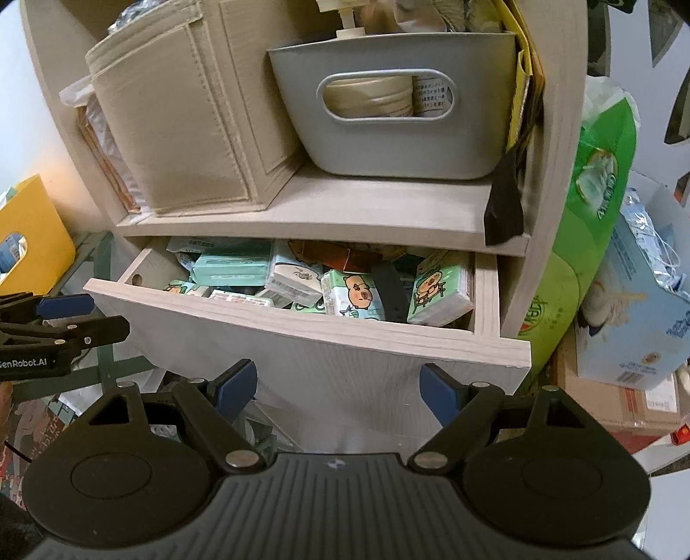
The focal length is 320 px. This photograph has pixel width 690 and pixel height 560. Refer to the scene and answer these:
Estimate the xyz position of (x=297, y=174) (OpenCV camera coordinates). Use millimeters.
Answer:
(-34, -96, 259)

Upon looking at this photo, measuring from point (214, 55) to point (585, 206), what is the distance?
11.69 inches

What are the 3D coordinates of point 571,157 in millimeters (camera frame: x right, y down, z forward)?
(118, -66, 120)

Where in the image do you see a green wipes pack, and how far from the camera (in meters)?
(230,269), 0.278 meters

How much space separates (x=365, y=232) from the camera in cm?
20.2

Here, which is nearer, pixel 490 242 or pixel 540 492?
pixel 540 492

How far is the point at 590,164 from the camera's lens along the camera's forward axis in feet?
0.616

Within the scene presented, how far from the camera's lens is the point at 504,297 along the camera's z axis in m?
0.221

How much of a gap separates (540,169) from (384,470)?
0.168 m

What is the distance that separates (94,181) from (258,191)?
0.202 m

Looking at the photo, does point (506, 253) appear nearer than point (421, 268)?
Yes

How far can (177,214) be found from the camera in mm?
252

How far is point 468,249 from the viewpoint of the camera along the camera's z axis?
184mm

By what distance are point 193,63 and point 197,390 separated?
187 millimetres

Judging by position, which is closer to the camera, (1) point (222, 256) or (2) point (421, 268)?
(2) point (421, 268)

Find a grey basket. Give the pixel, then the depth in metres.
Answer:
(396, 149), 0.200 metres

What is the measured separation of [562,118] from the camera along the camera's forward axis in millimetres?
109

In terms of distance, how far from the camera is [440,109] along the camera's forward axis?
0.577ft

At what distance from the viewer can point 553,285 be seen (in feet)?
0.923

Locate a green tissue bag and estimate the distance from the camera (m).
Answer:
[591, 224], 0.212 m
